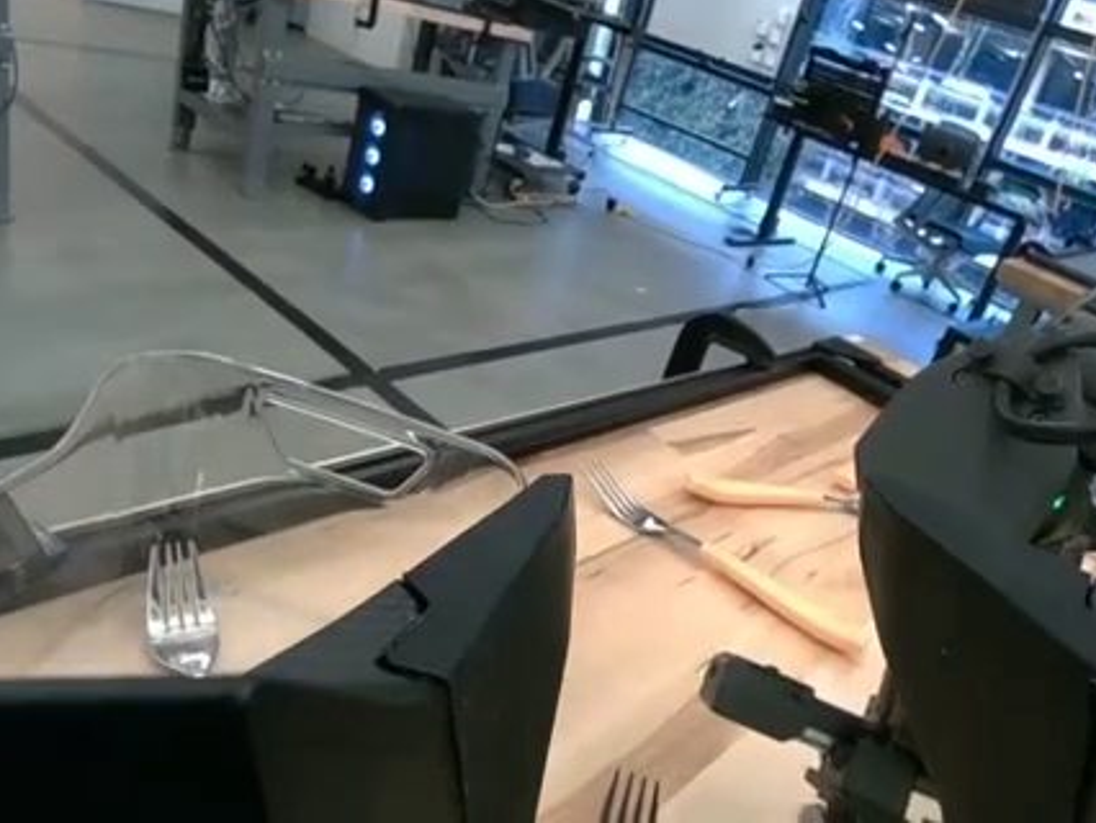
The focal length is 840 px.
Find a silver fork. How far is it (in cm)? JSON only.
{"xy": [178, 605], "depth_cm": 33.9}
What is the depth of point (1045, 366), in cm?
29.8
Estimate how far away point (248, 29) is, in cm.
333.1
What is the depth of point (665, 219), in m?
4.65
